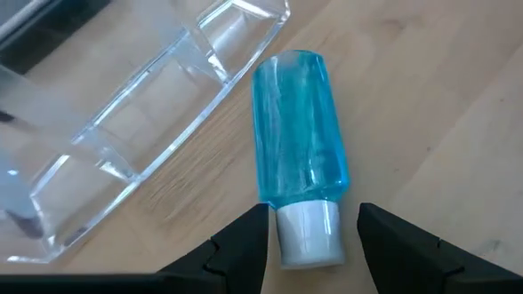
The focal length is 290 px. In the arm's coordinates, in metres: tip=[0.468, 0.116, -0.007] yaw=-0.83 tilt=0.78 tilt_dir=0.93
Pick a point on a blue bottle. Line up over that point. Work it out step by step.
Blue bottle: pixel (303, 180)
Where the gripper would land: (313, 213)
Offset right in the image ≈ 0.000 m
Offset up in the image ≈ 0.006 m
Image right, in the arm's axes = (cos(yaw), sin(yaw)) = (cos(-0.83), sin(-0.83)) = (0.675, -0.738)
Image up, in the arm's axes = (-sin(yaw), cos(yaw)) = (0.738, 0.675)
Move = offset right × image right + offset up × image up = 0.000 × (0.675, -0.738) + 0.006 × (0.738, 0.675) = (0.004, 0.004) m
New position = tip + move = (0.468, 0.116) + (0.004, 0.004) = (0.472, 0.120) m
Length of the move = √(0.004² + 0.004²) = 0.006 m
Lined up to begin with (within 0.02 m)? 0.006 < 0.02, so yes
